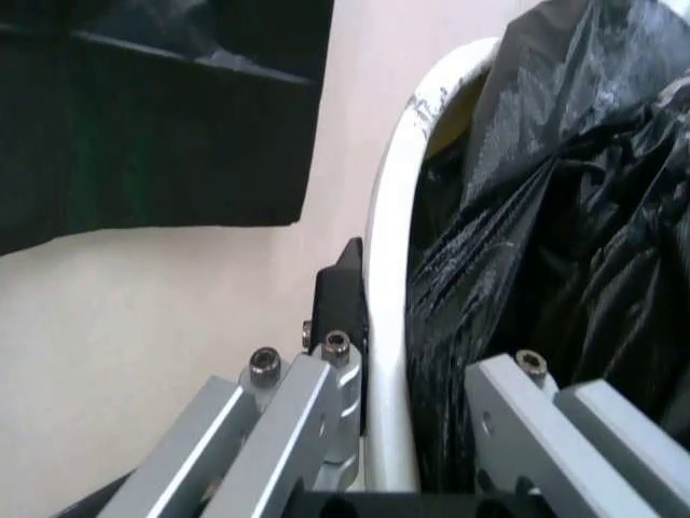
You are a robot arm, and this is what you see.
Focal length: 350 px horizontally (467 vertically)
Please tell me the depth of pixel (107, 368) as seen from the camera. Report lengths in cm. 38.2
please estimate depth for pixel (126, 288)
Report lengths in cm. 35.9
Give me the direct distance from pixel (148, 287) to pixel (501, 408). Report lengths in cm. 38.7
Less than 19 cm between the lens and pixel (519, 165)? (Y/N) Y
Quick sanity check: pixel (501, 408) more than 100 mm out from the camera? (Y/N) N
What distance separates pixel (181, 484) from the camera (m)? 0.060
